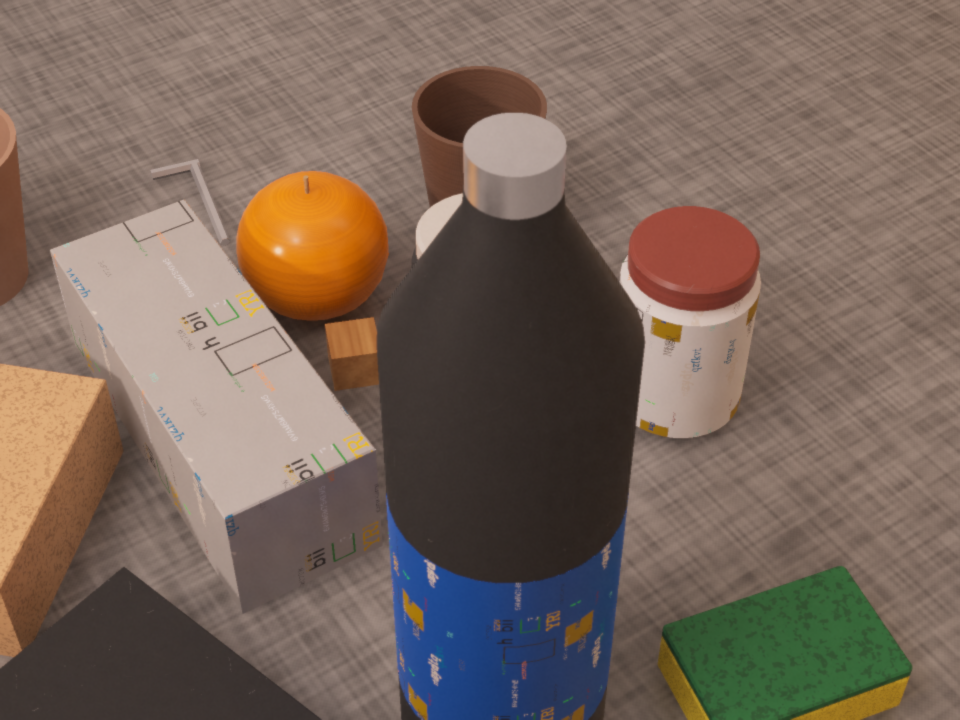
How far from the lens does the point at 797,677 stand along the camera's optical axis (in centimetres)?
65.5

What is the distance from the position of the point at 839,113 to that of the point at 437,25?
0.27 meters

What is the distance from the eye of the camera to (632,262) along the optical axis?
0.73 meters

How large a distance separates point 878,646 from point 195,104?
1.795 feet

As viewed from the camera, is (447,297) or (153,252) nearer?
(447,297)

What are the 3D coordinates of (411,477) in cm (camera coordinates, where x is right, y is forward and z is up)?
(-2.3, 51.8, -3.9)

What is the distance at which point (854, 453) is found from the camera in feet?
2.56

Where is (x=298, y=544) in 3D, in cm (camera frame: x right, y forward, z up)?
(-8.2, 70.2, -8.3)

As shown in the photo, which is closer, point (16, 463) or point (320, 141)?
point (16, 463)

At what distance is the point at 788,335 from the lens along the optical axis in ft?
2.75

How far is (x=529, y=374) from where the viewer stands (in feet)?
1.56

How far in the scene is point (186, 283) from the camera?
76.1 cm

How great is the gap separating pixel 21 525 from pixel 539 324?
1.031 feet

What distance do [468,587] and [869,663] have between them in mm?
212

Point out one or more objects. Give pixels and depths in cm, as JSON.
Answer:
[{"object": "bottle", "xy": [508, 444], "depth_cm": 48.3}, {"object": "sponge", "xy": [786, 655], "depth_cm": 66.3}]

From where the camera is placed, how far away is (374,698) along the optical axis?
68.2 centimetres

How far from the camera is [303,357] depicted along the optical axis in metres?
0.73

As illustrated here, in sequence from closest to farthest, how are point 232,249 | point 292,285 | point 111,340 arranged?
point 111,340 → point 292,285 → point 232,249
